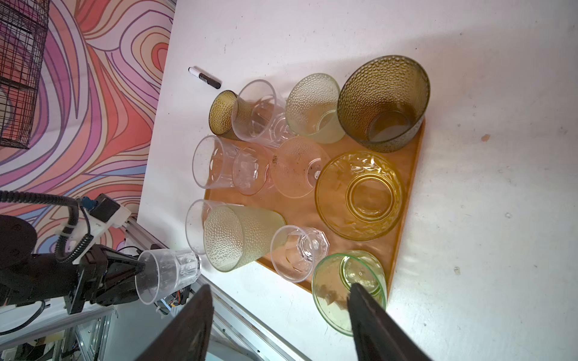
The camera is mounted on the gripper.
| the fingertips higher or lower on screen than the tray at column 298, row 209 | Lower. |
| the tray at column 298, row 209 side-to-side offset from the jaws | 37 millimeters right. |
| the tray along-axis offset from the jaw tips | 212 millimeters. |
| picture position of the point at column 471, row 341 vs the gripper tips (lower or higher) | Lower. |
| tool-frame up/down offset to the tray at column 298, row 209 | 102 millimeters down. |
